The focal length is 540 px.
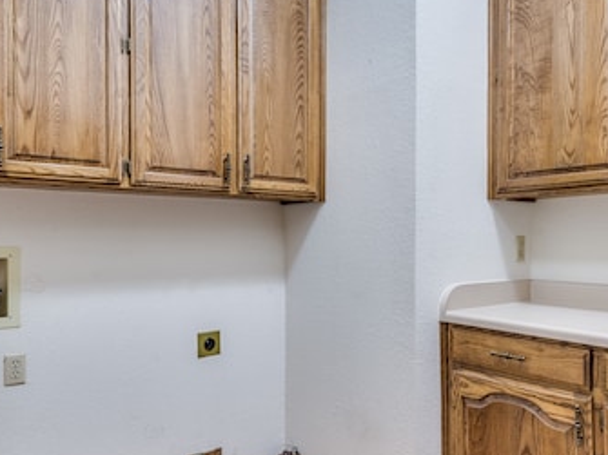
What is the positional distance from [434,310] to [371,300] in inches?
9.5

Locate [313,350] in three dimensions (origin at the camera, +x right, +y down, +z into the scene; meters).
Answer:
(0.04, 0.54, 2.36)

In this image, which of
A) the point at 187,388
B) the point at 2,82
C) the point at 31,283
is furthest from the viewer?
the point at 187,388

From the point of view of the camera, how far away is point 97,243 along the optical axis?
2048 mm

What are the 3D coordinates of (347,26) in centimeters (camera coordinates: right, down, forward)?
(17, -81, 223)

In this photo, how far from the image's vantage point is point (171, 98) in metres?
1.94

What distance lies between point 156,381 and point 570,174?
1.75m

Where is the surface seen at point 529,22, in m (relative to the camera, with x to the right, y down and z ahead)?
(0.83, -0.76, 2.05)

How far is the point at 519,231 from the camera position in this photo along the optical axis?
2.30m

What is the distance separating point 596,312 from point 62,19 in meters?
2.13

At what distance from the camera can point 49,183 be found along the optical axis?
1705 mm

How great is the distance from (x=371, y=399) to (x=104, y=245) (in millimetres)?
1185

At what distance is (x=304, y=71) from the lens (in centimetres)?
229

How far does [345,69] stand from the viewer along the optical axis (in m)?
2.23

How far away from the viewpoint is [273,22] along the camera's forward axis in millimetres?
2204

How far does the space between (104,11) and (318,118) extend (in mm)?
919

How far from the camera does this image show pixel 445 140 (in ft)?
6.58

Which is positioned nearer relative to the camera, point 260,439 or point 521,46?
point 521,46

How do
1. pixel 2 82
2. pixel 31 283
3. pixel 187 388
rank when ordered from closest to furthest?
pixel 2 82 < pixel 31 283 < pixel 187 388

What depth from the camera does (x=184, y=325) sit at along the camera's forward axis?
2.25 metres

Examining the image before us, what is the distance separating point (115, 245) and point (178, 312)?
38 cm

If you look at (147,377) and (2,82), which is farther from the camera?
(147,377)

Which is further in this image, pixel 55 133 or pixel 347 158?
pixel 347 158
